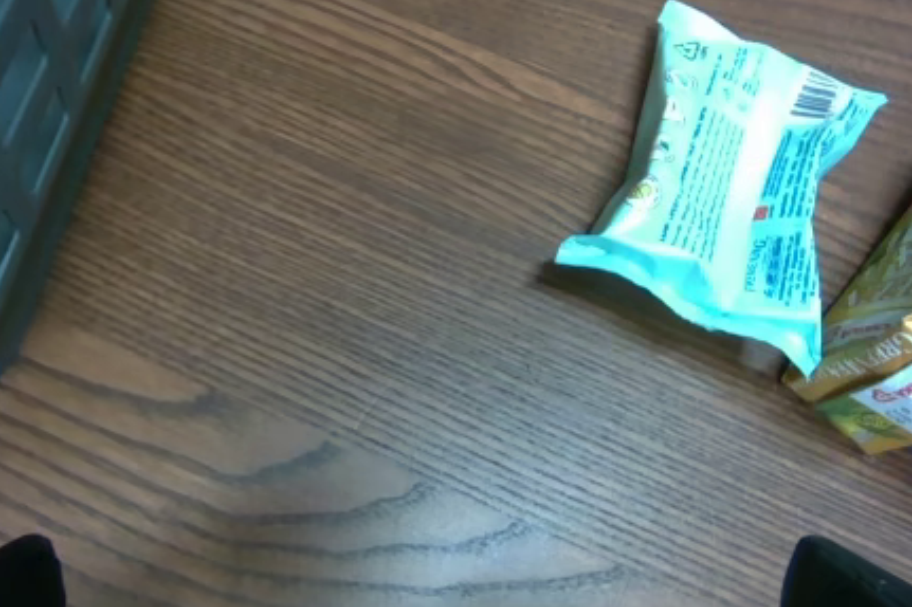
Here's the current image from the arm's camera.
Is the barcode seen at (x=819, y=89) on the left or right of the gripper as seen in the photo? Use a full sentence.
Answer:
To line up with the barcode seen at (x=819, y=89), the gripper must shift right.
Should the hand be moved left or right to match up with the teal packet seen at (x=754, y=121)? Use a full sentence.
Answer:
The teal packet seen at (x=754, y=121) is positioned to the gripper's right.
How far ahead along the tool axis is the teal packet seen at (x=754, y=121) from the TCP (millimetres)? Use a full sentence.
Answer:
Projected onto the approach axis, the distance from the fingertips to the teal packet seen at (x=754, y=121) comes to 172 mm.
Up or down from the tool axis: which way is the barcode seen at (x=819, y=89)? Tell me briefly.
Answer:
Move up.
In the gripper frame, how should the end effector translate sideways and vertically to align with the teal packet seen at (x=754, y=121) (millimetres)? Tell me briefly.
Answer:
Move 118 mm right and 35 mm up.
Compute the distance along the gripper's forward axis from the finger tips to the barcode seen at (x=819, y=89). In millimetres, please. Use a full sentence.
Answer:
Along where the gripper points, the separation between its tips and the barcode seen at (x=819, y=89) is 183 mm.
